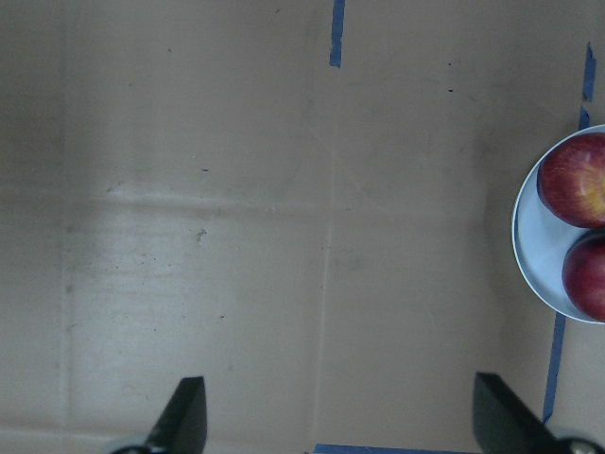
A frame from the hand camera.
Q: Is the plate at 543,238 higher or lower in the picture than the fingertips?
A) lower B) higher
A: B
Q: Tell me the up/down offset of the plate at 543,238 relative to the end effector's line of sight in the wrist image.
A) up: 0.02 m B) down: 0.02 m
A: A
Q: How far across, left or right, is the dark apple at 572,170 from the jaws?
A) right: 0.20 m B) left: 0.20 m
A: A
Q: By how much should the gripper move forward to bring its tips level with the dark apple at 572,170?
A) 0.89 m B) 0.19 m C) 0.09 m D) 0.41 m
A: B
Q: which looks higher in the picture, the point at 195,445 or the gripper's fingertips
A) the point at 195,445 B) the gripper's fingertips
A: B
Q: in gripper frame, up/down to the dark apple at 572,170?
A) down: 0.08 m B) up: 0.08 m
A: B
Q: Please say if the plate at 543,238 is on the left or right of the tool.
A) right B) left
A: A
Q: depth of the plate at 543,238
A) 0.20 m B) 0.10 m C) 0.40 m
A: C
